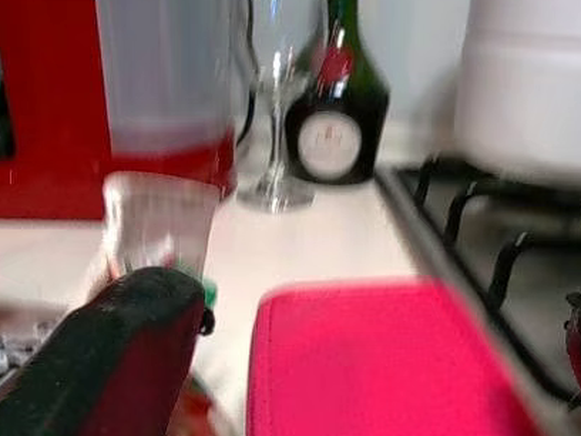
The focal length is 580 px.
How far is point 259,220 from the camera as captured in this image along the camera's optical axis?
0.45 metres

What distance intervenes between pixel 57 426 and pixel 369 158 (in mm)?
491

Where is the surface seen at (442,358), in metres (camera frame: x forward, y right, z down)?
(0.144, 0.039, 0.036)

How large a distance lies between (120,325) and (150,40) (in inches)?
13.95

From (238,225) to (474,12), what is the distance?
0.24 metres

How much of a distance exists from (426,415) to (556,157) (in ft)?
1.02

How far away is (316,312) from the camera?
167mm

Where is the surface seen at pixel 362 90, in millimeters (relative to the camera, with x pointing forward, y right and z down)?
(505, 63, -111)

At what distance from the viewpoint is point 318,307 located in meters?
0.17

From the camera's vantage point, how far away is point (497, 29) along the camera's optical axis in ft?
1.33

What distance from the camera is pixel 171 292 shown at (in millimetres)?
90

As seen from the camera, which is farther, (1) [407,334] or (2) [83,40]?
(2) [83,40]

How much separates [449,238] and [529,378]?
0.16m

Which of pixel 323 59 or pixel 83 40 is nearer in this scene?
pixel 83 40

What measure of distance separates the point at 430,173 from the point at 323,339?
1.165ft

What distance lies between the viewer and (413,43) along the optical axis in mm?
593

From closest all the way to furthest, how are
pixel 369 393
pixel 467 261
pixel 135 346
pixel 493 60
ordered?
pixel 135 346 → pixel 369 393 → pixel 467 261 → pixel 493 60

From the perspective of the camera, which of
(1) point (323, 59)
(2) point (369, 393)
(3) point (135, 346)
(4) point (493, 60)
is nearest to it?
(3) point (135, 346)

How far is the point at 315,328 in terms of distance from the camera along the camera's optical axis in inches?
6.30

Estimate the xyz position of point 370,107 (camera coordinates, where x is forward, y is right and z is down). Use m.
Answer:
(0.512, 0.071, -0.098)

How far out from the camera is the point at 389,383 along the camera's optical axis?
5.31 inches

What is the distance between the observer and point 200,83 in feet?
1.40
